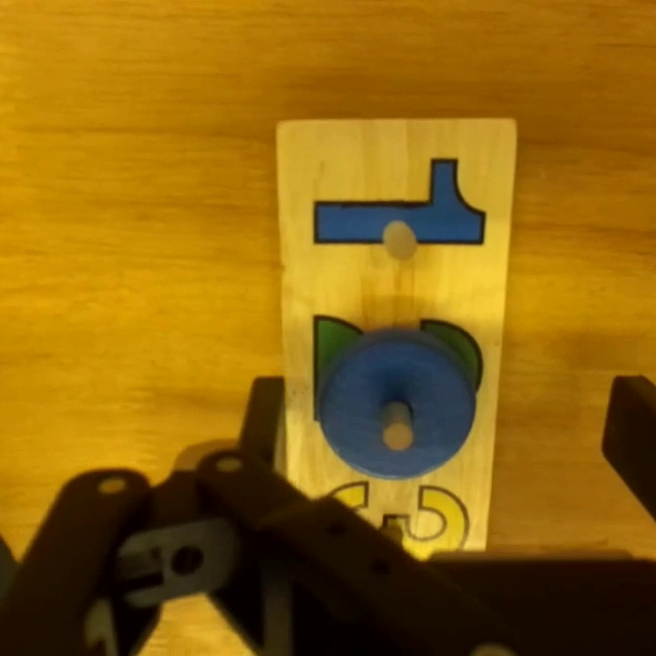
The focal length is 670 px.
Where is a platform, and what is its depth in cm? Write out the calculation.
Position in the image: (333, 282)
Opposite edges: (282, 337), (502, 337)
Size in the image = 502 - 282 = 220 px
Physical size ~ 5.6 cm
Distance = focal length * physical size / size in the image = 670 * 5.6 / 220 = 17.1 cm
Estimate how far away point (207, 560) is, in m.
0.114
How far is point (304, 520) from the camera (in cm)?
9.4
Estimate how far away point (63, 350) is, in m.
0.179
